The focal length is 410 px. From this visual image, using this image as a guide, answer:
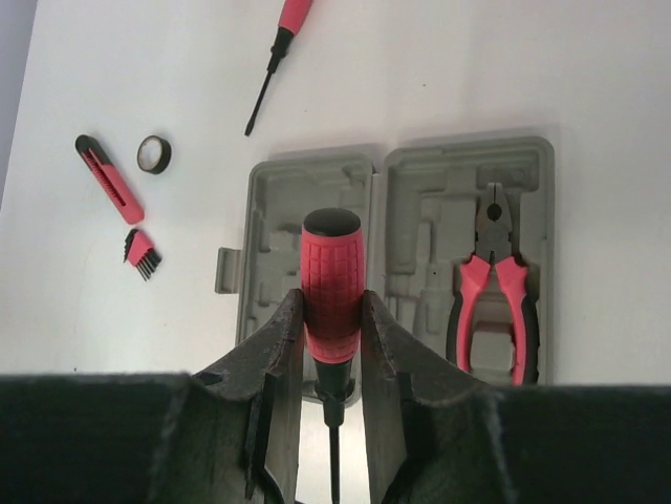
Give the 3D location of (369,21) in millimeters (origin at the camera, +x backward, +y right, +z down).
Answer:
(-367, 28, -207)

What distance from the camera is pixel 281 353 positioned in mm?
89

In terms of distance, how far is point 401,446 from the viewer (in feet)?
0.215

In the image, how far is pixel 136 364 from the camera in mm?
446

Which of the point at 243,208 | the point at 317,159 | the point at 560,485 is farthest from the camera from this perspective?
the point at 243,208

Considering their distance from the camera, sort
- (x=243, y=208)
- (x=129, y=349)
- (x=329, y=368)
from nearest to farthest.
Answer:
(x=329, y=368) → (x=243, y=208) → (x=129, y=349)

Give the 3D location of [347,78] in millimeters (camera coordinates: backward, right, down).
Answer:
(-370, 8, -157)

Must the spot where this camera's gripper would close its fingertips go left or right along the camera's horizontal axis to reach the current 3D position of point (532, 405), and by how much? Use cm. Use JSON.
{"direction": "right", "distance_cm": 1.8}

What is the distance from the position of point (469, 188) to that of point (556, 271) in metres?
0.083

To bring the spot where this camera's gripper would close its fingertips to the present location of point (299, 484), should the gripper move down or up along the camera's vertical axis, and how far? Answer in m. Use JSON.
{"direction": "down", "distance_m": 0.182}

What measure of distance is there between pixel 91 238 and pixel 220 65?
26.5cm

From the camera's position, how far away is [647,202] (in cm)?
26.2

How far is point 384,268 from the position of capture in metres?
0.312

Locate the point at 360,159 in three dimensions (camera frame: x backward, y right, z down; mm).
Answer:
(-333, 17, -75)

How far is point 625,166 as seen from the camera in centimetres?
26.9

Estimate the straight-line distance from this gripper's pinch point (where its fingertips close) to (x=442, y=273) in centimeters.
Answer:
17.0

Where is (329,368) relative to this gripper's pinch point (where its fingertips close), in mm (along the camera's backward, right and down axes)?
(-4, -1, 27)

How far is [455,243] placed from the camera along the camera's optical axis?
294 millimetres

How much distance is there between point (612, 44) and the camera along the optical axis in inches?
11.03

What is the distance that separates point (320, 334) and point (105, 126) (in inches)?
20.11

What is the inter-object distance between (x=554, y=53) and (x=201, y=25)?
14.67 inches

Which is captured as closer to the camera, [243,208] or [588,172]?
[588,172]

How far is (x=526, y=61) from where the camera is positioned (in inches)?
11.96

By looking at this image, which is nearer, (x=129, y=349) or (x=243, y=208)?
(x=243, y=208)

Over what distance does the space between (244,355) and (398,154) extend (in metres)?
0.259

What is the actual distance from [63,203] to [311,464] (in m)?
0.464

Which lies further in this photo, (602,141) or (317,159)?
(317,159)
